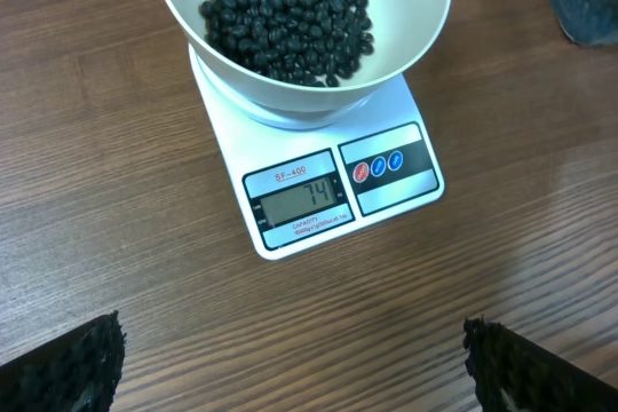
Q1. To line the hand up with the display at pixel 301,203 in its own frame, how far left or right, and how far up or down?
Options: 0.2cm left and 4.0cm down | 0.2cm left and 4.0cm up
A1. 0.2cm left and 4.0cm down

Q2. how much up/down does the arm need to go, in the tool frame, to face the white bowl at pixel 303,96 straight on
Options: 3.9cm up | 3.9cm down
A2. 3.9cm up

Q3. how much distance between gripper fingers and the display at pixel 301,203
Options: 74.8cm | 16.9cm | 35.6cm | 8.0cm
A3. 16.9cm

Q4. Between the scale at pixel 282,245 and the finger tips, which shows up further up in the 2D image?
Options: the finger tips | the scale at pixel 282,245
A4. the scale at pixel 282,245

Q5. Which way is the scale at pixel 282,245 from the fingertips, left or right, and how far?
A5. 1.5cm left

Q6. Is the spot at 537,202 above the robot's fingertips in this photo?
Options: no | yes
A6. yes

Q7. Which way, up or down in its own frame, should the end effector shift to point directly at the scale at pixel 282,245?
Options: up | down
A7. down

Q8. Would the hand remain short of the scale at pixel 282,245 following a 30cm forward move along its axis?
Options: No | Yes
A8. No

